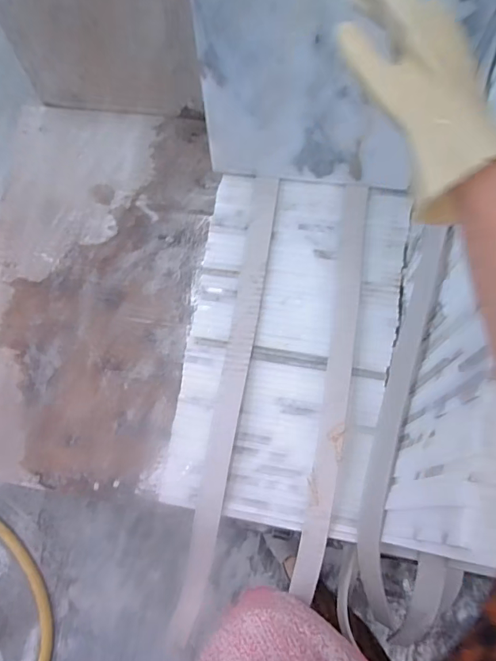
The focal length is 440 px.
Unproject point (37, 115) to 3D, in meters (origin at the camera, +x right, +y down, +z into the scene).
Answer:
(-0.554, -0.561, 1.172)

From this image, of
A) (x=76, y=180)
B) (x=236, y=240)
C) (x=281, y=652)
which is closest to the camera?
(x=281, y=652)

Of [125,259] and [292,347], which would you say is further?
[125,259]

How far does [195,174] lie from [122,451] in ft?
2.234

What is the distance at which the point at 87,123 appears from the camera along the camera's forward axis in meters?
1.151

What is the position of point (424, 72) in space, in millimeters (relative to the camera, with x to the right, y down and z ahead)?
(114, -167, 314)

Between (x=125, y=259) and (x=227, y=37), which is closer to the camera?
(x=227, y=37)

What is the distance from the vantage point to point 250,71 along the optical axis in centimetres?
57.1

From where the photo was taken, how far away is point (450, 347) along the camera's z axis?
459 mm

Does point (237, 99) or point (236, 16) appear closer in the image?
point (236, 16)

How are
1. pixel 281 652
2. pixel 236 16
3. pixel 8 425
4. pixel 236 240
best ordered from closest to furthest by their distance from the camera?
pixel 236 16 → pixel 281 652 → pixel 236 240 → pixel 8 425

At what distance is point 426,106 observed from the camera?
1.016ft

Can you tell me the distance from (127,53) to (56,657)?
1501 millimetres

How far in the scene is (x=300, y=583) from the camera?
0.656 meters

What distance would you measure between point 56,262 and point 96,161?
272 mm

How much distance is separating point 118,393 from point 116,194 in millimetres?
487

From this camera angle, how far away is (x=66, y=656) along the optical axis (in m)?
1.089

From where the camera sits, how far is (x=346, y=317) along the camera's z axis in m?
0.685

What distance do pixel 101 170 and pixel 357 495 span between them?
3.104 feet

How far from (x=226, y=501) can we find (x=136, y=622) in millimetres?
737

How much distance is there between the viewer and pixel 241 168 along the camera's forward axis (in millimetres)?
728

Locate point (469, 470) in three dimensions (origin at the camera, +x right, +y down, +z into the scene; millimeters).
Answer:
(176, 113, 360)

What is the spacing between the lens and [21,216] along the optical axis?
1097mm
